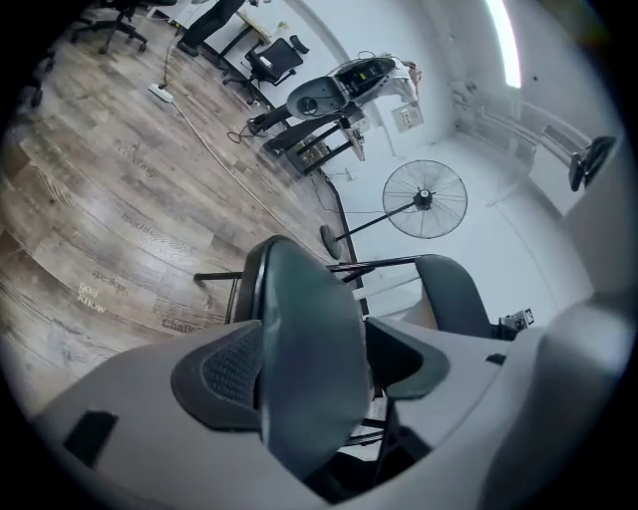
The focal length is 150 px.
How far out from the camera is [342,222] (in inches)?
105.76

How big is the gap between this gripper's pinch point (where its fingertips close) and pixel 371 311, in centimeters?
188.5

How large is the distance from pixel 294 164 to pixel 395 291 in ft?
6.56

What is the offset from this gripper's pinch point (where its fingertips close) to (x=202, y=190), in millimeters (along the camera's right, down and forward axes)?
(-538, -328, 464)

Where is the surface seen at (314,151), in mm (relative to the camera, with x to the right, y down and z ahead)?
(-45, -1705, 2345)

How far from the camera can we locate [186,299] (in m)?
0.39

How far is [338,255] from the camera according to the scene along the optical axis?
1.68 m

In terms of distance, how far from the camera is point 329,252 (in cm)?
155.2

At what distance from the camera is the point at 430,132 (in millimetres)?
2133

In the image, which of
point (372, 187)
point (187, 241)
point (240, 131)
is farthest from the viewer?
point (372, 187)

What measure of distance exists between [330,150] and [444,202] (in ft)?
6.77

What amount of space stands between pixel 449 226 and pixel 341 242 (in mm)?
1338

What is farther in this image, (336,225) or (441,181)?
(336,225)

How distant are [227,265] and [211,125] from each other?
3.265ft

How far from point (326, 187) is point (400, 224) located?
183.6 centimetres

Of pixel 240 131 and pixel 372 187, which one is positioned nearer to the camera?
pixel 240 131

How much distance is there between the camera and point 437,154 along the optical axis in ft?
6.94

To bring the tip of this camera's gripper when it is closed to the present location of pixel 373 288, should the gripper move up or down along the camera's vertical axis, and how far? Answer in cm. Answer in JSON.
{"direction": "down", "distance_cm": 17.4}

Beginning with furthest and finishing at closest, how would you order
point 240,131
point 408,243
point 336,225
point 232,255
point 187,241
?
point 336,225 → point 408,243 → point 240,131 → point 232,255 → point 187,241

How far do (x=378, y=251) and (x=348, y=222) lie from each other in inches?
33.24

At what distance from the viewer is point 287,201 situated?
123.1cm

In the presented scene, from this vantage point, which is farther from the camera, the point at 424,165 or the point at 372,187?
the point at 372,187

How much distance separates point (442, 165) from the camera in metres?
1.05

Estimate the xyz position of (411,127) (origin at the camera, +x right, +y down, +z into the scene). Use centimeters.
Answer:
(179.5, -233.3, 211.9)

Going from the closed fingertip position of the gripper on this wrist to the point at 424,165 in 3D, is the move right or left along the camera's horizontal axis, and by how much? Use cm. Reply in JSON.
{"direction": "right", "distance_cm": 100.4}

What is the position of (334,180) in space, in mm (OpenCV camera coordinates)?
(374, -1500, 3079)

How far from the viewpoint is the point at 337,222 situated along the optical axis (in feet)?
7.83
